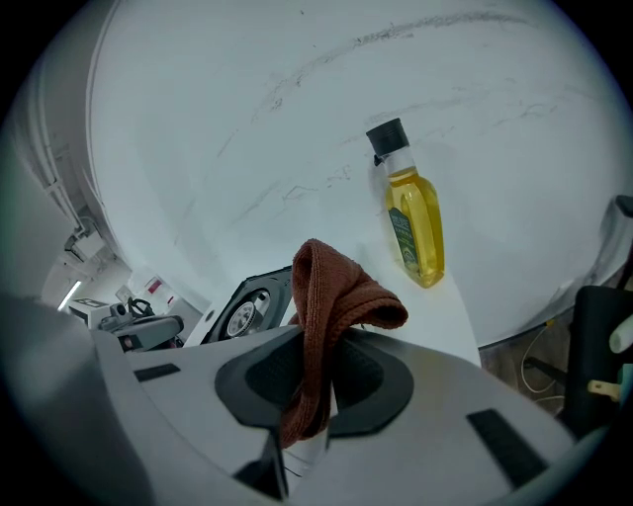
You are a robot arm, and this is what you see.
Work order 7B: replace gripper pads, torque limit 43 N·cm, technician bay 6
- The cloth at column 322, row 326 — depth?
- 81 millimetres
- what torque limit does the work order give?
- 43 N·cm
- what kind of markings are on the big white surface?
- It has dark, smudgy scuff marks and streaks scattered across it.
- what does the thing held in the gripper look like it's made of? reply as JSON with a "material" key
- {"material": "fabric"}
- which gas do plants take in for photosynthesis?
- Carbon dioxide
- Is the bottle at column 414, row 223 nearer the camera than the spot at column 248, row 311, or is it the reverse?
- the bottle
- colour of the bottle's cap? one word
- Black
